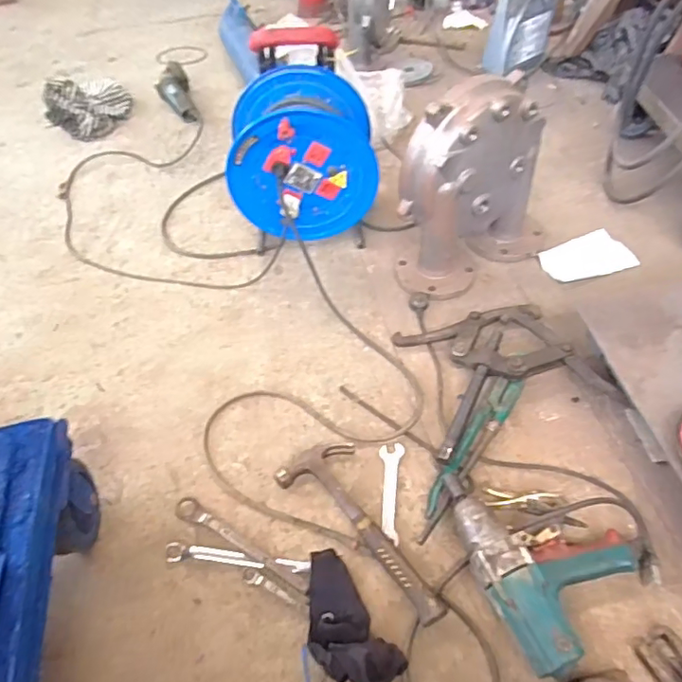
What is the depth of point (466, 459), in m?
0.869
